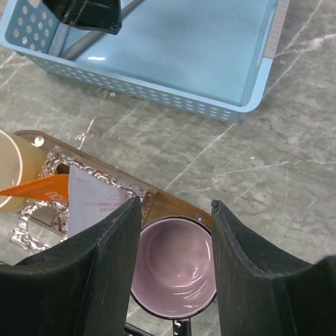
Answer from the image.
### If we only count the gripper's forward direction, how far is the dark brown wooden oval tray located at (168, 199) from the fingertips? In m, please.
~0.121 m

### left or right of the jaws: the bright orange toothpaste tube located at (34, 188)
Left

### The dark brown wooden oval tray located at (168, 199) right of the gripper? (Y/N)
N

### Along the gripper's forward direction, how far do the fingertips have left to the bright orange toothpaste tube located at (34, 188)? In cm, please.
~4.8 cm

